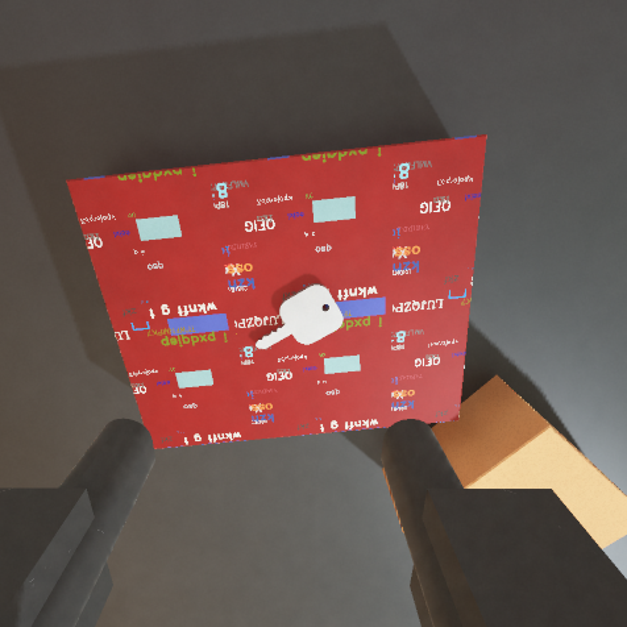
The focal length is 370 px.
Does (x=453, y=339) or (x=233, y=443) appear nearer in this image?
(x=453, y=339)

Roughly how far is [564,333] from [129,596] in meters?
0.425

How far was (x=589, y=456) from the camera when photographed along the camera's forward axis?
297 millimetres

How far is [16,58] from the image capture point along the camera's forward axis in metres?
0.177

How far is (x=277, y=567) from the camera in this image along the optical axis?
32.1 cm

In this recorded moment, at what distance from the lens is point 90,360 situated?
236mm

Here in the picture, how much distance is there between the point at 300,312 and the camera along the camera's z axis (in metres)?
0.190

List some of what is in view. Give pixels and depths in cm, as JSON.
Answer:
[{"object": "key", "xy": [306, 316], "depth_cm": 19.1}, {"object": "box", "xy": [266, 244], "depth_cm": 18.0}]

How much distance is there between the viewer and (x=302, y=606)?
34.3 cm

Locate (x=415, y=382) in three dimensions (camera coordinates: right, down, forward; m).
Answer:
(0.058, 0.040, 0.215)

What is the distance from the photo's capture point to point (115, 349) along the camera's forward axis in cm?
23.4

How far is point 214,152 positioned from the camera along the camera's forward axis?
199mm

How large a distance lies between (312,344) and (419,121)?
130 millimetres

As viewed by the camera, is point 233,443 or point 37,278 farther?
point 233,443

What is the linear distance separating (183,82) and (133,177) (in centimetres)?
6.1

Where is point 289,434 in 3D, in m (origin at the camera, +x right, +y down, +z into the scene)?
(-0.015, 0.074, 0.222)

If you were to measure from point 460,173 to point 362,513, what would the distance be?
26.5cm
